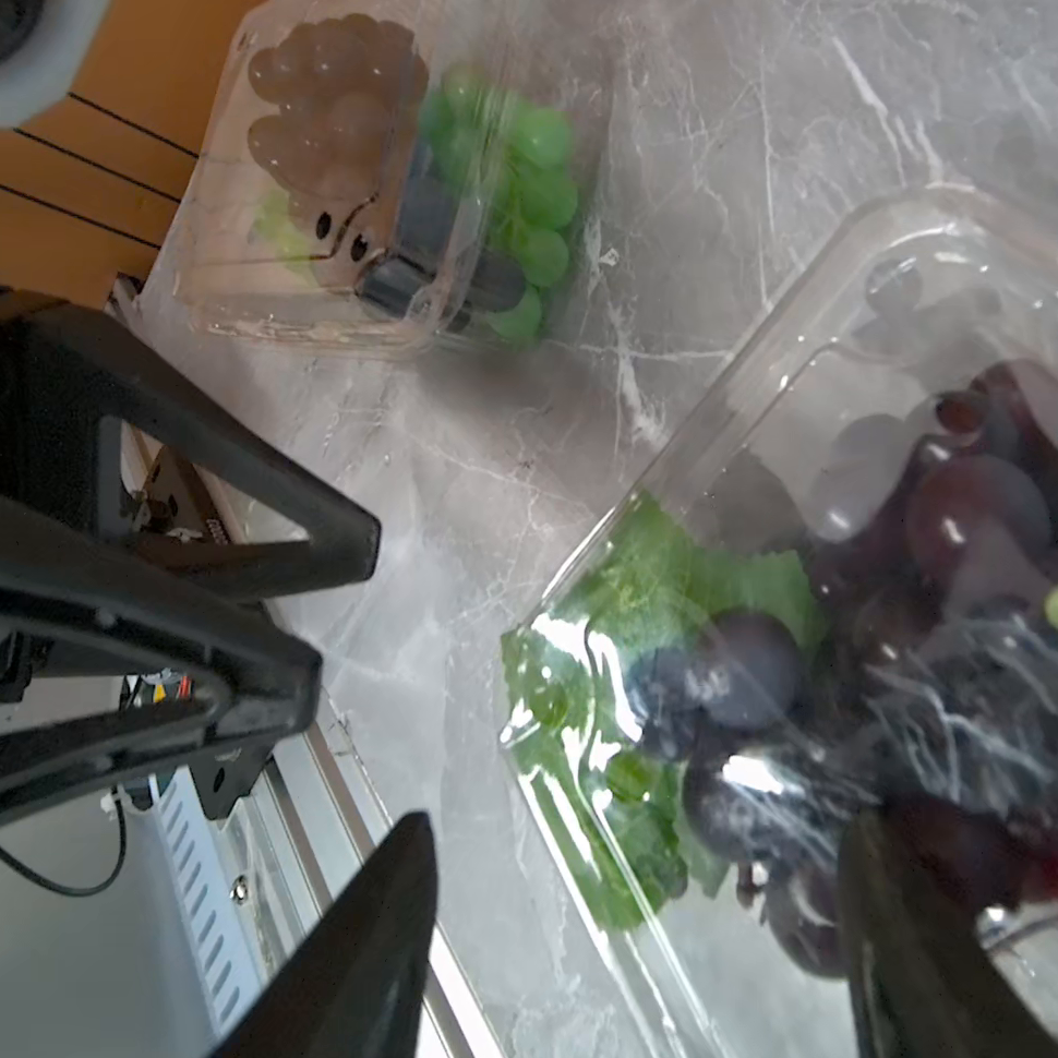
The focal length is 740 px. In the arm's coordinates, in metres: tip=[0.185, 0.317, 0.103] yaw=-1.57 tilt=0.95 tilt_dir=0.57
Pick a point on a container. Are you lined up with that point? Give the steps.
Container: pixel (386, 196)
Where the gripper would land, going straight down: (756, 817)
Error right in the picture ≈ -0.102 m
Error up in the picture ≈ 0.139 m
Picture right, in the arm's axes = (cos(yaw), sin(yaw)) = (cos(-1.57), sin(-1.57)) = (0.001, -1.000)
Picture up, in the arm's axes = (-sin(yaw), cos(yaw)) = (1.000, 0.001)
Move = error right · picture right + error up · picture up = -0.102 · (0.001, -1.000) + 0.139 · (1.000, 0.001) = (0.139, 0.102) m
Target = tip + move = (0.185, 0.317) + (0.139, 0.102) = (0.324, 0.419) m
Distance to move = √(0.139² + 0.102²) = 0.172 m
Lined up (within 0.02 m)? 0.172 ≥ 0.02, so no
